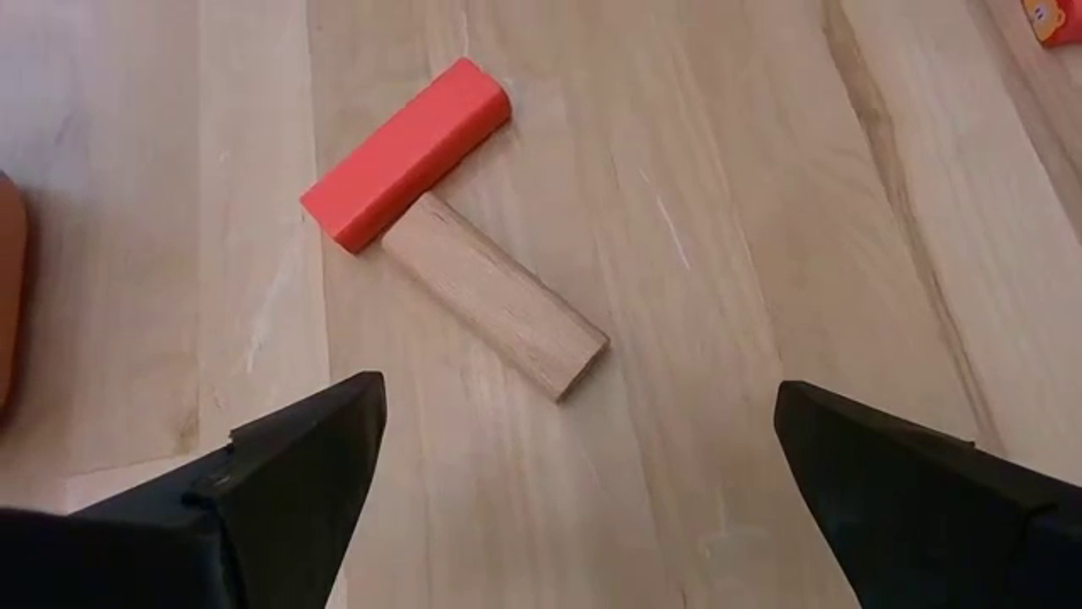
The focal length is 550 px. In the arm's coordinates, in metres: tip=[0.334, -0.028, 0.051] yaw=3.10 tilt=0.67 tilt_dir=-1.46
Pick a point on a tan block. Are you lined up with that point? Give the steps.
Tan block: at (492, 295)
Going straight down, the gripper lands at: (603, 434)
Error right in the picture ≈ -0.033 m
Error up in the picture ≈ 0.043 m
Picture right, in the arm's axes = (cos(yaw), sin(yaw)) = (cos(3.10), sin(3.10)) = (-0.999, 0.042)
Picture up, in the arm's axes = (-sin(yaw), cos(yaw)) = (-0.042, -0.999)
Move = error right × picture right + error up × picture up = -0.033 × (-0.999, 0.042) + 0.043 × (-0.042, -0.999) = (0.031, -0.044) m
New position = tip + move = (0.334, -0.028) + (0.031, -0.044) = (0.365, -0.072) m
Length of the move = √(0.031² + (-0.044)²) = 0.054 m
Lined up (within 0.02 m)? 0.054 ≥ 0.02, so no
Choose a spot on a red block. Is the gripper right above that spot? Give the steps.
Red block: at (406, 153)
Going straight down, the gripper lands at: (603, 434)
Error right in the picture ≈ -0.064 m
Error up in the picture ≈ 0.092 m
Picture right, in the arm's axes = (cos(yaw), sin(yaw)) = (cos(3.10), sin(3.10)) = (-0.999, 0.042)
Picture up, in the arm's axes = (-sin(yaw), cos(yaw)) = (-0.042, -0.999)
Move = error right × picture right + error up × picture up = -0.064 × (-0.999, 0.042) + 0.092 × (-0.042, -0.999) = (0.060, -0.095) m
New position = tip + move = (0.334, -0.028) + (0.060, -0.095) = (0.394, -0.123) m
Length of the move = √(0.060² + (-0.095)²) = 0.112 m
Lined up (within 0.02 m)? 0.112 ≥ 0.02, so no
